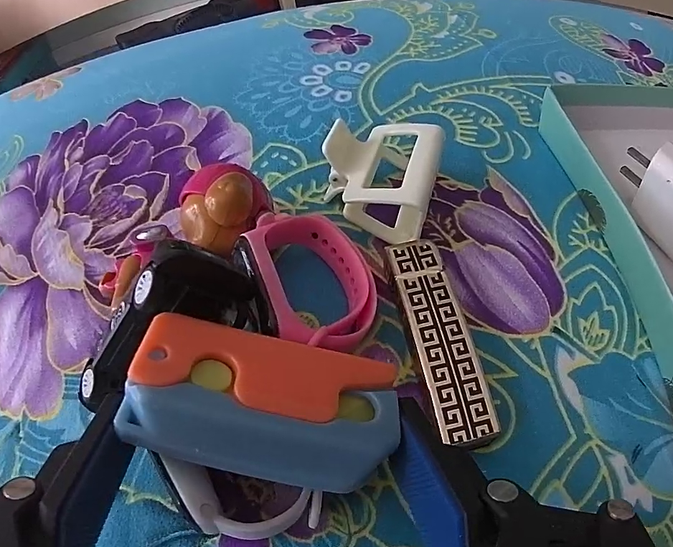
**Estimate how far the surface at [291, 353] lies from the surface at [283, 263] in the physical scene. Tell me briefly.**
The surface at [283, 263] and the surface at [291, 353] sit about 7.4 centimeters from each other.

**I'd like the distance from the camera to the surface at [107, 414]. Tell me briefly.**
The surface at [107, 414] is at a depth of 9.2 centimeters.

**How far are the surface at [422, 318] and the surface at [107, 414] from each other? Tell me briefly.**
From the surface at [422, 318] to the surface at [107, 414] it is 10.4 centimeters.

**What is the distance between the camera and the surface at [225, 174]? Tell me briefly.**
The depth of the surface at [225, 174] is 16.3 centimeters.

